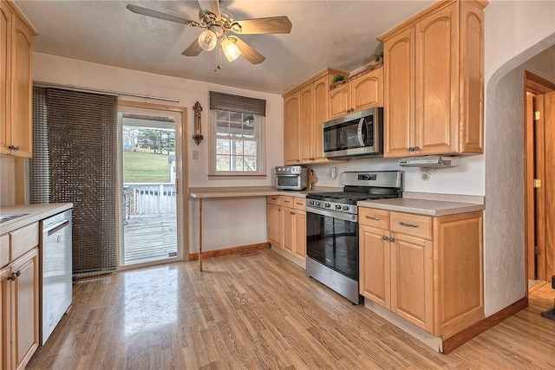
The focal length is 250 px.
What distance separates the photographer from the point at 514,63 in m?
1.79

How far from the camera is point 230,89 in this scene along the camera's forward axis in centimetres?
376

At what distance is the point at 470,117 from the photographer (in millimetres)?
1798

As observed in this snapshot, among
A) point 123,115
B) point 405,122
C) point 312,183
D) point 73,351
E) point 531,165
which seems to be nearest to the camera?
point 73,351

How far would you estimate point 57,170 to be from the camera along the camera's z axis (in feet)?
8.95

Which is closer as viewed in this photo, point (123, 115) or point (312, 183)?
point (123, 115)

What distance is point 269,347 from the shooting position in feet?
5.65

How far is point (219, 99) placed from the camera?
11.9ft

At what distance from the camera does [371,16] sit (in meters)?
2.07

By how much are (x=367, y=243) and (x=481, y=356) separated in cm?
99

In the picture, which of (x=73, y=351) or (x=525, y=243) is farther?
(x=525, y=243)

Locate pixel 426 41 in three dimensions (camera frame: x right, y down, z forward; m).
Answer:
(1.19, -1.15, 1.99)

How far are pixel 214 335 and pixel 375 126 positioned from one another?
226cm

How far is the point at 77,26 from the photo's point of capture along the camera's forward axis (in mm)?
2232

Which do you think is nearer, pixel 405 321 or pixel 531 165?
pixel 405 321

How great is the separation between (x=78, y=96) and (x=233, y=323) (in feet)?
9.81

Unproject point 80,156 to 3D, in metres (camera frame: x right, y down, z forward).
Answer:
(-2.25, -0.33, 2.84)

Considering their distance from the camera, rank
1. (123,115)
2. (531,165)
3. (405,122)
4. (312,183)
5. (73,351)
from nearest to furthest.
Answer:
(73,351) < (405,122) < (531,165) < (123,115) < (312,183)

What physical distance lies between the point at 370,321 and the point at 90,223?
313 cm

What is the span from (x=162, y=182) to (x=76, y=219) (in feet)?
3.36

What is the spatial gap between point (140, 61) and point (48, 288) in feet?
8.10

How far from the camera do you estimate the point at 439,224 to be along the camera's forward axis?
1627 mm

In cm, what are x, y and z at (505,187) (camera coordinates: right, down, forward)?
(185, 2, 202)
